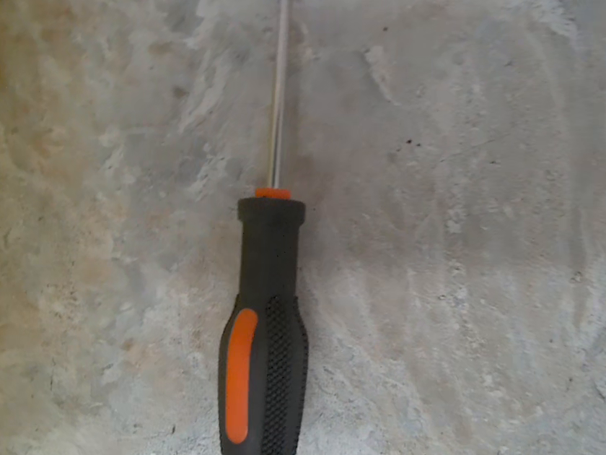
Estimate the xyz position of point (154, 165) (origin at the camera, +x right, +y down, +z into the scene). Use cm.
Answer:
(-5.7, -2.3, 19.4)

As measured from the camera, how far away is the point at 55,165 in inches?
7.68

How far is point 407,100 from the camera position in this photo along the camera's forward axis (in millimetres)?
189

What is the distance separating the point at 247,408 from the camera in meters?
0.164

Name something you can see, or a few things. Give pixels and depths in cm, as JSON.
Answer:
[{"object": "screwdriver", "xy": [265, 326], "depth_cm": 16.7}]

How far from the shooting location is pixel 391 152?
0.190 m

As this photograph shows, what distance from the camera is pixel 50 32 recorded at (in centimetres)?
19.4

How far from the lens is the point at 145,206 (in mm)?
194

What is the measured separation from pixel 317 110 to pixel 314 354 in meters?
0.089

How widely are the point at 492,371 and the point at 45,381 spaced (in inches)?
6.76

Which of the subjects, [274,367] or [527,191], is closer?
[274,367]

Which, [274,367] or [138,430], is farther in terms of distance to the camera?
[138,430]

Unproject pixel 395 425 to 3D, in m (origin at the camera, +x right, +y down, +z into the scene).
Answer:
(0.037, 0.072, 0.191)

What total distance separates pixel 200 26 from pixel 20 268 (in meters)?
0.110

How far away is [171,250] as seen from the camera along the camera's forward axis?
194 millimetres

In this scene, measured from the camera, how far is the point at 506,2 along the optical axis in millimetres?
187

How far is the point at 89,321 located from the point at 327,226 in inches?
3.80
